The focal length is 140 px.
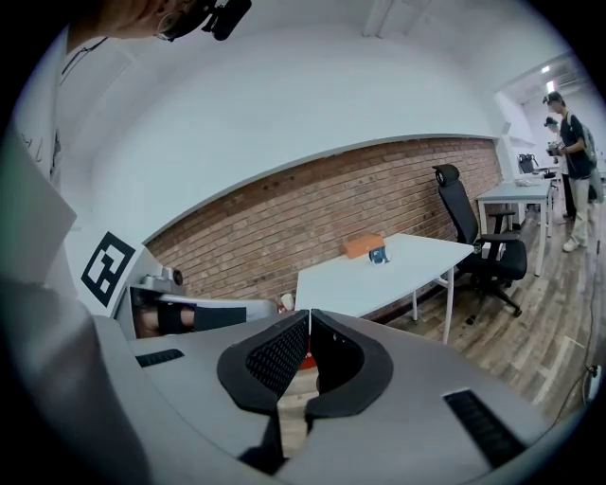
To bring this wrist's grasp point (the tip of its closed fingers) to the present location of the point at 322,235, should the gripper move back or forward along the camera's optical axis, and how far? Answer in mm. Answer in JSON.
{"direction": "forward", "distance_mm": 863}

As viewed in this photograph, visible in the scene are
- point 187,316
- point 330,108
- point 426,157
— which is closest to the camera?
point 187,316

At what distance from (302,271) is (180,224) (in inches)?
41.48

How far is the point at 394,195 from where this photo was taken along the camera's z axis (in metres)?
0.948

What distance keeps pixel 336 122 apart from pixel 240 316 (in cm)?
105.8

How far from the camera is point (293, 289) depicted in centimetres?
101.0

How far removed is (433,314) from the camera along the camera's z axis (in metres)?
0.909

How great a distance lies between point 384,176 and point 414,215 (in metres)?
0.384

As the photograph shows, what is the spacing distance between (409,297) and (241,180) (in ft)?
5.188

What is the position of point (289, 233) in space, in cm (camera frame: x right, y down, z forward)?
(-12.9, -5.3, 96.1)

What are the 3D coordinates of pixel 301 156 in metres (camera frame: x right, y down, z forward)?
(-0.040, -0.496, 0.770)

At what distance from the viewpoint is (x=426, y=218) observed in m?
0.973

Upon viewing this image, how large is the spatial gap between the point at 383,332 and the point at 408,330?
1.317 m

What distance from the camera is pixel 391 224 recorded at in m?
0.972

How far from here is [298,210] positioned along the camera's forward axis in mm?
946

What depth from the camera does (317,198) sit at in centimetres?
93.9

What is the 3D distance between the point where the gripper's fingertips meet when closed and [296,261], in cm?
88.7

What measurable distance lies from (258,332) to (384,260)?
67.0 centimetres

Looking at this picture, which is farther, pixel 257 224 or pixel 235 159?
pixel 257 224

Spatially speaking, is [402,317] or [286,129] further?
[402,317]

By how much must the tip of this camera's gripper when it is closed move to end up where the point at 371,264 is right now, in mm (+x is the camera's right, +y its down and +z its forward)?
(324, 64, 575)

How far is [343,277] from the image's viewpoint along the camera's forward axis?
678mm

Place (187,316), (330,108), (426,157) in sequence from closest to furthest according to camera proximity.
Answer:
(187,316) < (330,108) < (426,157)

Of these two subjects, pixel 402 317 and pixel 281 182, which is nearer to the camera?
pixel 281 182

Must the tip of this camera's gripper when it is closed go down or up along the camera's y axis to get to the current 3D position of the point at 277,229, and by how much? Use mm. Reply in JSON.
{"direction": "up", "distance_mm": 132}

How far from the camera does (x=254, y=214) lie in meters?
0.941

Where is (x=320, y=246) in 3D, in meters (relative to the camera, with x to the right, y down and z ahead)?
(0.083, 0.037, 0.977)
